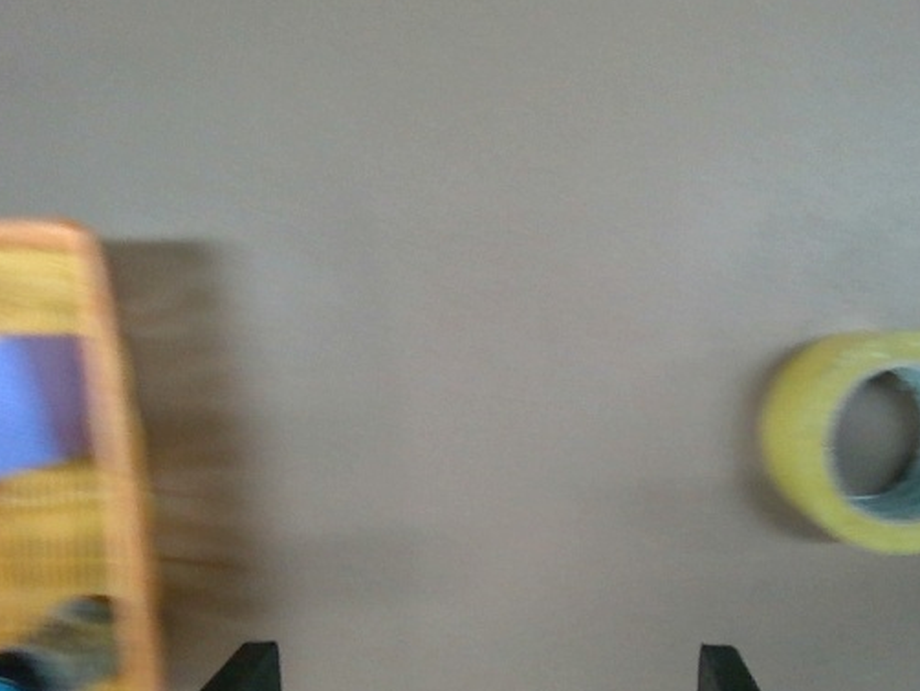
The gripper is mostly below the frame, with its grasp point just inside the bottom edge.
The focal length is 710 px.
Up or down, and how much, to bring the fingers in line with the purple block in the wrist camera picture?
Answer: Up: 61 millimeters.
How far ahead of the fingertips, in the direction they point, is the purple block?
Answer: Approx. 158 millimeters.
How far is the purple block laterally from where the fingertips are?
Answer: Left: 225 millimeters.
